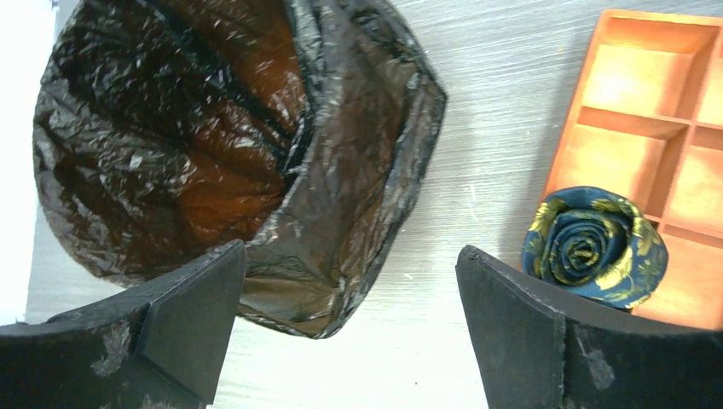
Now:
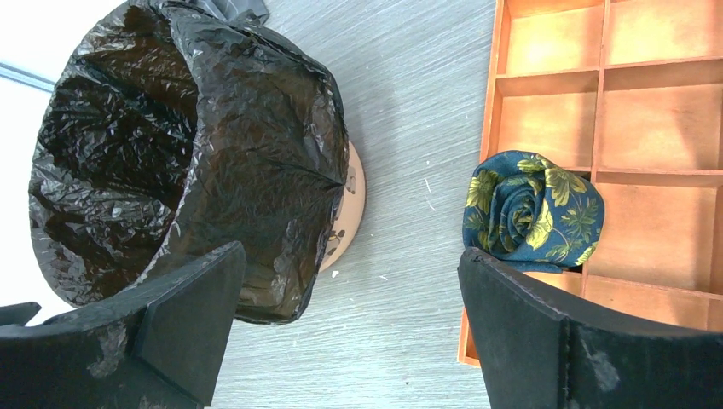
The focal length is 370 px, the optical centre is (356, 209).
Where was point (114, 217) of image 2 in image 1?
[132, 167]
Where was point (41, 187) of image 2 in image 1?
[50, 118]
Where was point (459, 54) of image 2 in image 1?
[531, 65]
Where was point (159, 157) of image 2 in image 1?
[182, 101]
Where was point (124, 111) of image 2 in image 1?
[159, 42]
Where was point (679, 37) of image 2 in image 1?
out of view
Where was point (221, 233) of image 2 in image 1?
[317, 231]
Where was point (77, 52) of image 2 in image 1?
out of view
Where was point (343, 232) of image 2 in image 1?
hidden
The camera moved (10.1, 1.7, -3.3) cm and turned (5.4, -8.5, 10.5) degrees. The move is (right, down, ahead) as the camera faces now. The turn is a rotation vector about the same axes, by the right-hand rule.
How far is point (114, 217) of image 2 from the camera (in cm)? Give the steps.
Same point in image 1: (132, 167)
Lens distortion: small
Without the rotation = (132, 167) rotated by (-5.4, 8.5, -10.5) degrees = (201, 237)
Parallax in x = 201 - 114 = 87 px
Pixels from centre = 201 - 356 = -155 px
Depth = (focal length × move right - pixels from centre × move ahead) / parallax = (370 × 10.1 - (-155) × (-3.3)) / 87 = (3737 - 511.5) / 87 = 3225.5 / 87 = 37.1 cm
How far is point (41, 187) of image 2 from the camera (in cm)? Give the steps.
Same point in image 1: (50, 118)
Lens distortion: small
Without the rotation = (50, 118) rotated by (-5.4, 8.5, -10.5) degrees = (129, 207)
Parallax in x = 129 - 41 = 88 px
Pixels from centre = 129 - 356 = -227 px
Depth = (focal length × move right - pixels from centre × move ahead) / parallax = (370 × 10.1 - (-227) × (-3.3)) / 88 = (3737 - 749.1) / 88 = 2987.9 / 88 = 34.0 cm
